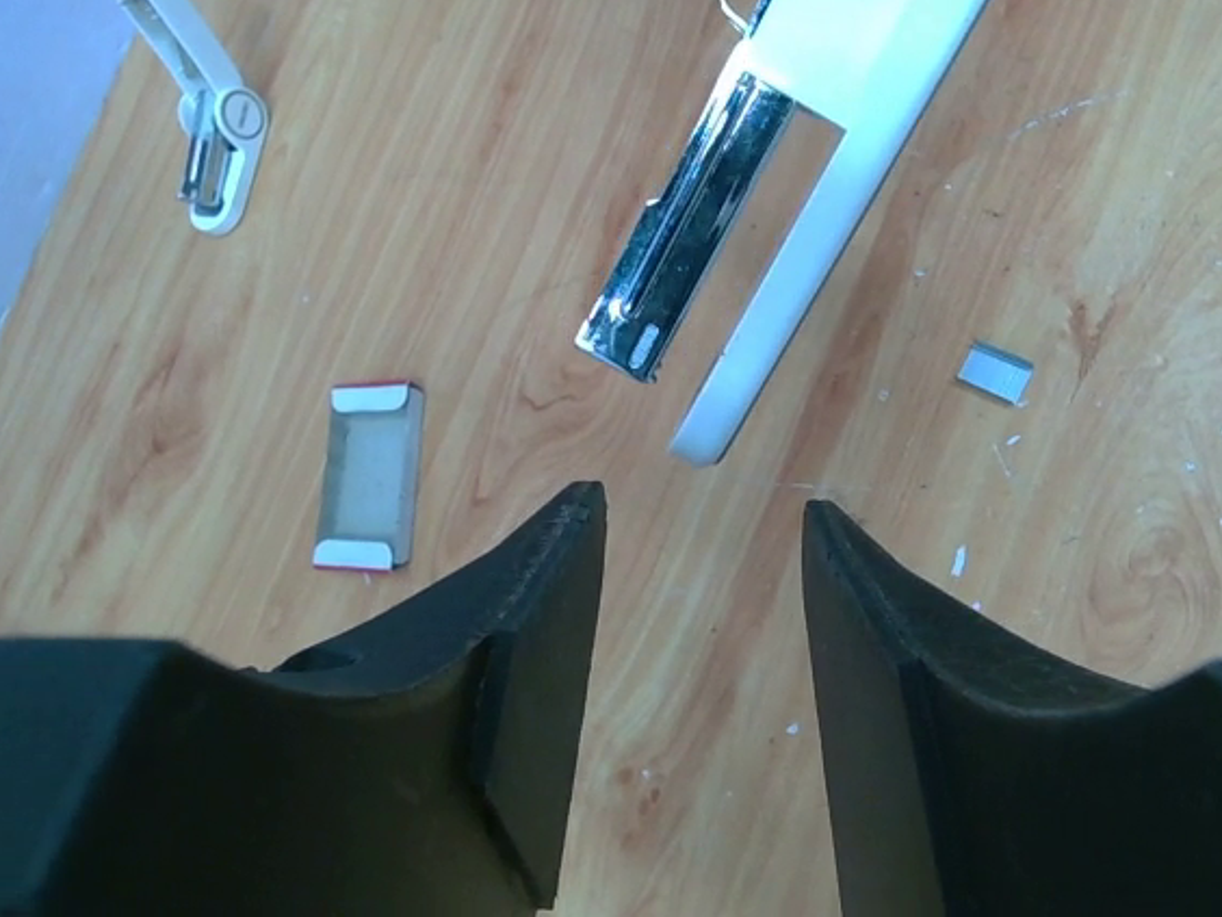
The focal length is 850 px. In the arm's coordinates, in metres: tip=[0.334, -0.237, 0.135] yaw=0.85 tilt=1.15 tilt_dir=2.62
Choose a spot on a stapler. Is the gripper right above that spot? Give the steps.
Stapler: pixel (872, 1)
Spot straight below the gripper: (866, 553)
Gap right in the image ≈ 0.041 m
Gap up in the image ≈ 0.068 m
Image right, in the arm's axes = (cos(yaw), sin(yaw)) = (cos(0.85), sin(0.85)) = (0.660, 0.751)
Image up, in the arm's axes = (-sin(yaw), cos(yaw)) = (-0.751, 0.660)
Move = gap right × image right + gap up × image up = 0.041 × (0.660, 0.751) + 0.068 × (-0.751, 0.660) = (-0.024, 0.076) m
Goal = tip + move = (0.334, -0.237) + (-0.024, 0.076) = (0.310, -0.161) m
Distance to move = √((-0.024)² + 0.076²) = 0.080 m
Lined up (within 0.02 m)? 0.080 ≥ 0.02, so no
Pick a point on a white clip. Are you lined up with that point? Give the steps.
White clip: pixel (222, 113)
Spot straight below the gripper: (866, 553)
Gap right in the image ≈ -0.275 m
Gap up in the image ≈ 0.192 m
Image right, in the arm's axes = (cos(yaw), sin(yaw)) = (cos(0.85), sin(0.85)) = (0.660, 0.751)
Image up, in the arm's axes = (-sin(yaw), cos(yaw)) = (-0.751, 0.660)
Move = gap right × image right + gap up × image up = -0.275 × (0.660, 0.751) + 0.192 × (-0.751, 0.660) = (-0.326, -0.080) m
Goal = tip + move = (0.334, -0.237) + (-0.326, -0.080) = (0.008, -0.317) m
Distance to move = √((-0.326)² + (-0.080)²) = 0.336 m
Lined up (within 0.02 m)? 0.336 ≥ 0.02, so no
